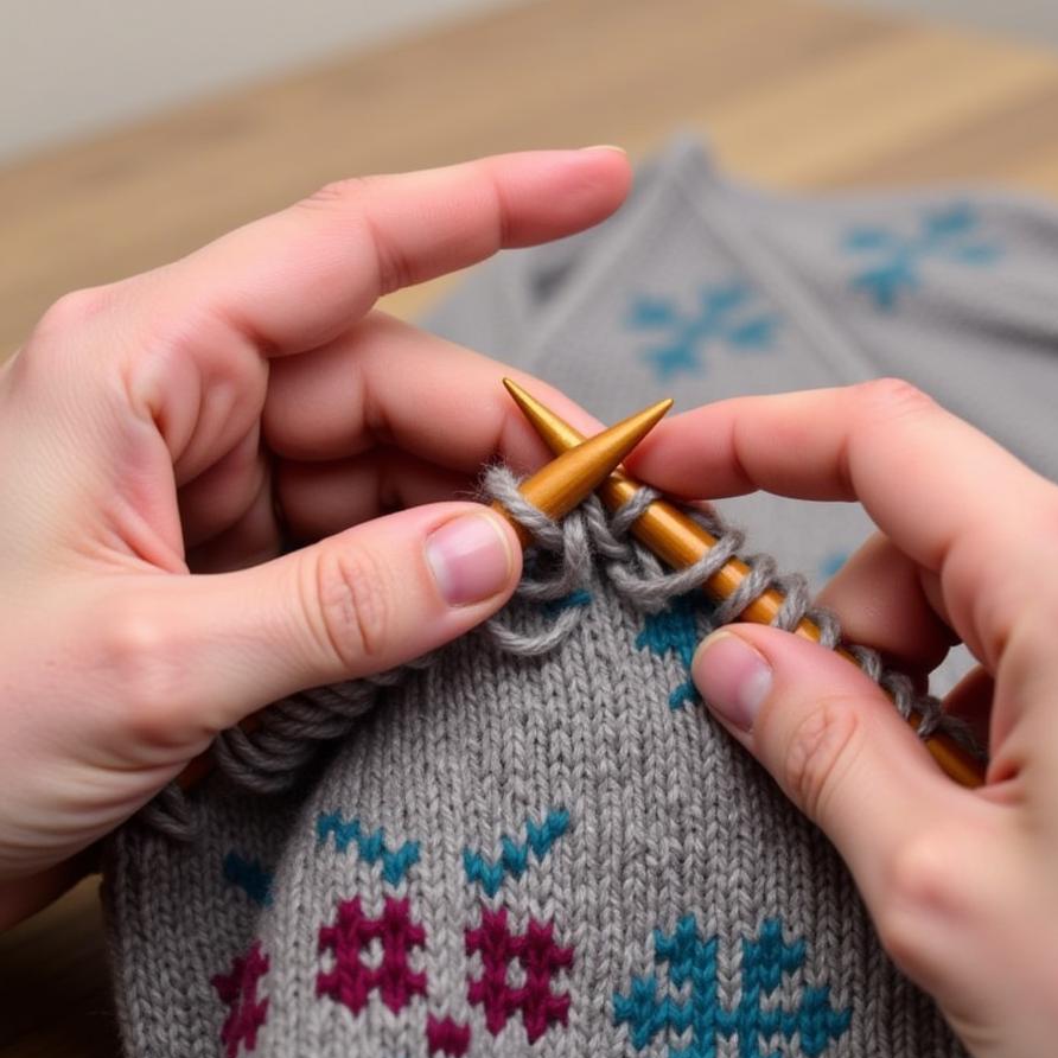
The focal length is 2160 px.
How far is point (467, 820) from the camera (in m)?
0.355
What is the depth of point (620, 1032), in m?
0.347
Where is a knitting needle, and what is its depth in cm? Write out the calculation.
Pixel: (542, 495)
Opposite edges: (178, 782), (669, 400)
Apparent span = √((669 - 178)² + (782 - 400)²) = 622 px
Real span ≈ 10.3 cm
Depth = focal length × real span / apparent span = 2160 × 10.3 / 622 = 35.8 cm
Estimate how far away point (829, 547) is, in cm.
49.4
